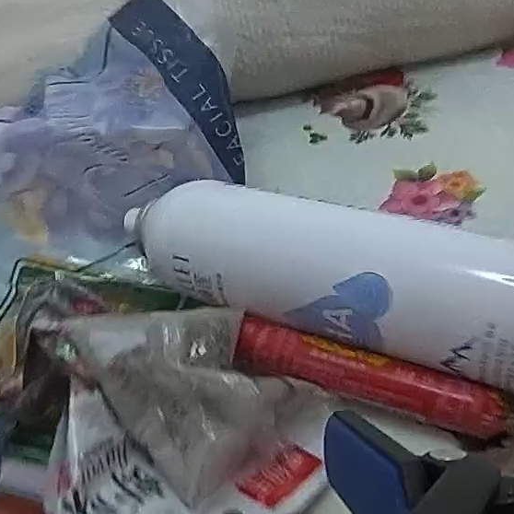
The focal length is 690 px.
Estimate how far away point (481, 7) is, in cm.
42.5
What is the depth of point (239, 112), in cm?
47.8
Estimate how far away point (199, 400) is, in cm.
25.1
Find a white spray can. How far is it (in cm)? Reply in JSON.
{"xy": [492, 309], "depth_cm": 22.7}
